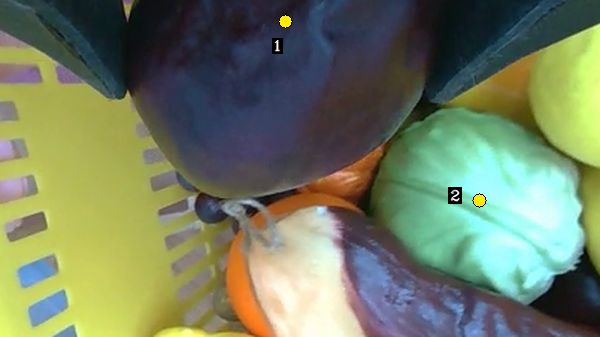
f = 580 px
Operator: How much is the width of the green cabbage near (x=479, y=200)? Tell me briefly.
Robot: Roughly 94 mm.
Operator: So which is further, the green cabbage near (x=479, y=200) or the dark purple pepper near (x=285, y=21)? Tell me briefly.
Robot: The green cabbage is farther.
